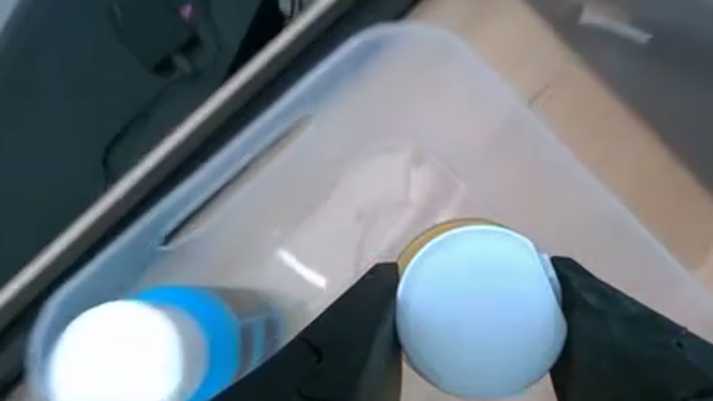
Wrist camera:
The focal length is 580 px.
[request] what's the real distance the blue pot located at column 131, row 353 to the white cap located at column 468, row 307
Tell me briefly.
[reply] Somewhere around 71 millimeters.
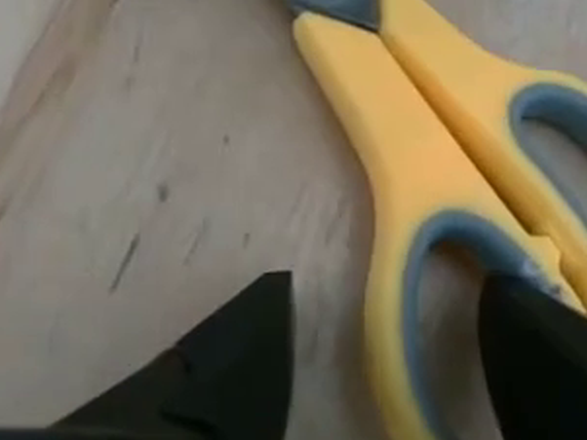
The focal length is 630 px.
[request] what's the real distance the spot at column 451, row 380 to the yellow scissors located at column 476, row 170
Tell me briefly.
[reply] Somewhere around 35 millimeters.
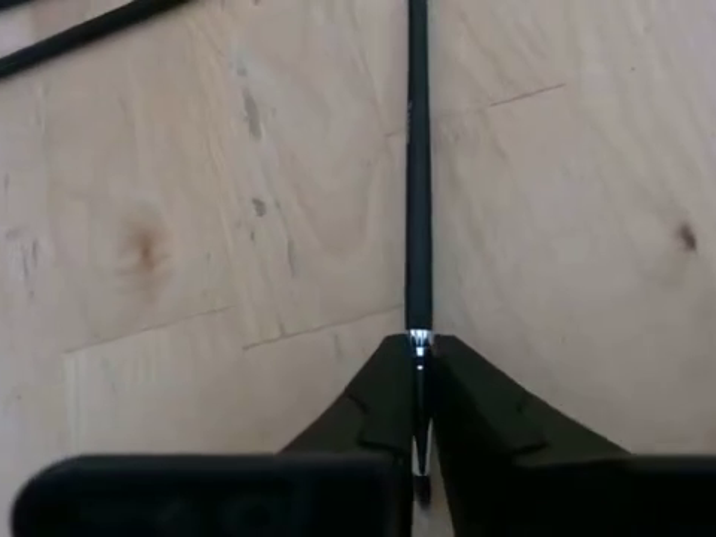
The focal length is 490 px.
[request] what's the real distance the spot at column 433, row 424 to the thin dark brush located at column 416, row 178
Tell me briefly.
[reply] Somewhere around 57 millimeters.
